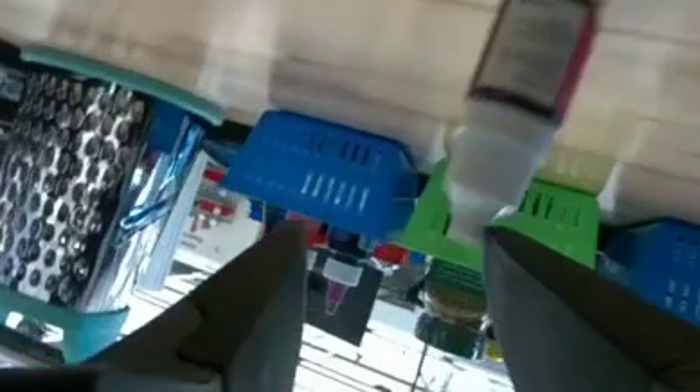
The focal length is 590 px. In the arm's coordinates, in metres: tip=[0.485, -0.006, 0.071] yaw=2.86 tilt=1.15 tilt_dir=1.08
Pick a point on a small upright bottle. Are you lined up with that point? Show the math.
Small upright bottle: at (528, 69)
Spot straight below the gripper: (462, 93)
Offset right in the image ≈ 0.008 m
Offset up in the image ≈ 0.007 m
Image right, in the arm's axes = (cos(yaw), sin(yaw)) = (cos(2.86), sin(2.86)) = (-0.961, 0.278)
Image up, in the arm's axes = (-sin(yaw), cos(yaw)) = (-0.278, -0.961)
Move = offset right × image right + offset up × image up = 0.008 × (-0.961, 0.278) + 0.007 × (-0.278, -0.961) = (-0.010, -0.005) m
Goal = tip + move = (0.485, -0.006) + (-0.010, -0.005) = (0.475, -0.011) m
Length of the move = √((-0.010)² + (-0.005)²) = 0.011 m
Lined up (within 0.02 m)? 0.011 < 0.02, so yes
